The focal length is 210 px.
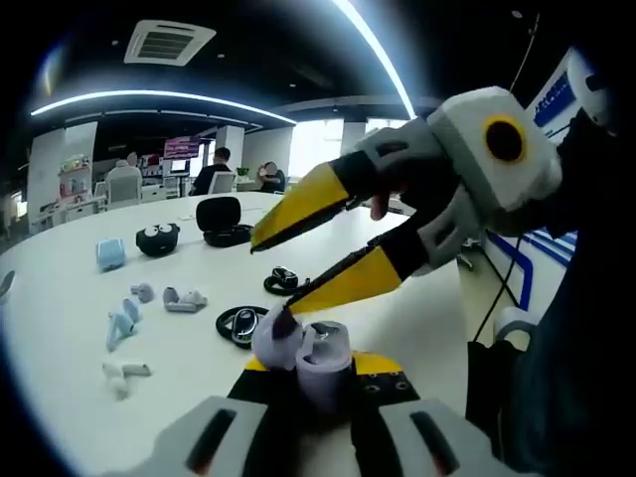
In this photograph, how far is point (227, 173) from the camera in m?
1.998

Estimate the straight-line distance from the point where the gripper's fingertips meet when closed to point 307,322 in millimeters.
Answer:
35

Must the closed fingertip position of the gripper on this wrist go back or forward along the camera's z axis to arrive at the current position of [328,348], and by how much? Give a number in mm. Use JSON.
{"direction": "back", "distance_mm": 39}

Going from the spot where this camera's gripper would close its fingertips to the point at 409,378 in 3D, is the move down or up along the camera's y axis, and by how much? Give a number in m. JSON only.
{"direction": "down", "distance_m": 0.031}

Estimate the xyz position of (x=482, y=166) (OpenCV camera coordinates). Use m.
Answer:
(0.092, -0.048, 0.088)

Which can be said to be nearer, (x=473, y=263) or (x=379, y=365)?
(x=379, y=365)

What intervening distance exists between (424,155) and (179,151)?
132.88 inches

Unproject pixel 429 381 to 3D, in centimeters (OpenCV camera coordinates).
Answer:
(6.9, 8.5, 10.3)

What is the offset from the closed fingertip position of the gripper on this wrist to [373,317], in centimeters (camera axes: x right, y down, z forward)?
(4.6, 0.8, 4.6)

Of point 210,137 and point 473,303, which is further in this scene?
point 210,137

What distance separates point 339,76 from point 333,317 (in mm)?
3949

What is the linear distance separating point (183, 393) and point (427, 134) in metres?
0.210

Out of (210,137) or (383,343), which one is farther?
(210,137)

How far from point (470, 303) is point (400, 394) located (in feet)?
6.500

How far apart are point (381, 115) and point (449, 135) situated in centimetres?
508.9

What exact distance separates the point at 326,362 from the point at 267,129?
680.7 cm

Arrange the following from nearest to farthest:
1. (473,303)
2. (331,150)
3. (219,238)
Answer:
(219,238) < (473,303) < (331,150)

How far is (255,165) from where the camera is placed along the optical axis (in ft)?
19.344

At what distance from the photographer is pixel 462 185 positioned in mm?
109

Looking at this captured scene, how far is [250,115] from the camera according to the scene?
184.72 inches

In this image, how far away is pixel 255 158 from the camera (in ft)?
19.229

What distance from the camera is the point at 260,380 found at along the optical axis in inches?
2.92

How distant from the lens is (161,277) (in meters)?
0.183

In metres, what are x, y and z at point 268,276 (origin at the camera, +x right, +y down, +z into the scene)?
(-0.059, 0.029, 0.223)

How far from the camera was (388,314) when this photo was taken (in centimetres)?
17.5

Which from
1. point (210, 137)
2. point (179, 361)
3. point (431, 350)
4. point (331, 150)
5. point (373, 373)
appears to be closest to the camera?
point (373, 373)

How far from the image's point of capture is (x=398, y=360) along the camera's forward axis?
0.123m
